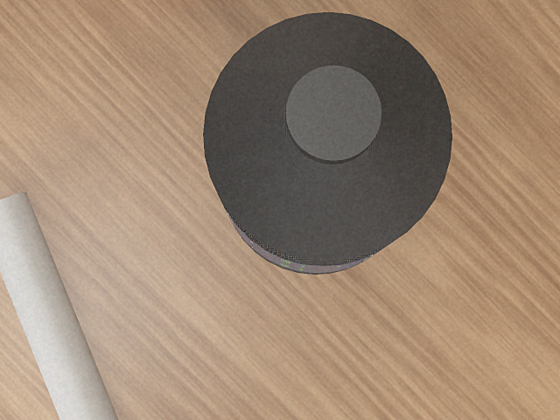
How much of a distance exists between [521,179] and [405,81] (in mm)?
268

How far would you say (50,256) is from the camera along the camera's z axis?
914 mm

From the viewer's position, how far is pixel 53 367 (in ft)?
2.963

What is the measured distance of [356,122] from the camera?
62.2 centimetres

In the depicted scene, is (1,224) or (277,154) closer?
(277,154)

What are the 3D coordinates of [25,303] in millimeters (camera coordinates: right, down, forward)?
(-116, 43, 905)

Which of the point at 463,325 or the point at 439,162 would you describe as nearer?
the point at 439,162

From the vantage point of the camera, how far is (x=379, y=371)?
36.51 inches

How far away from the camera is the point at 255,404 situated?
0.927 m

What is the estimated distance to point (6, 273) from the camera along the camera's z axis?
90.8 cm

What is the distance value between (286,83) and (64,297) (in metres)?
0.286

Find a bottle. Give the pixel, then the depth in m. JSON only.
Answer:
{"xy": [326, 140], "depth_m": 0.621}

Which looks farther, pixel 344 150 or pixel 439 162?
pixel 439 162

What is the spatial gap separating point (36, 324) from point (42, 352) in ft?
0.043

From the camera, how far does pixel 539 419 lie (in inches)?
36.47

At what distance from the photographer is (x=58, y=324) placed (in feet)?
2.966

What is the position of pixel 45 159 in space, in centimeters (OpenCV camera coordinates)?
(-11.0, -2.4, 93.3)

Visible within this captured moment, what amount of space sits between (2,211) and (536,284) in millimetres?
251
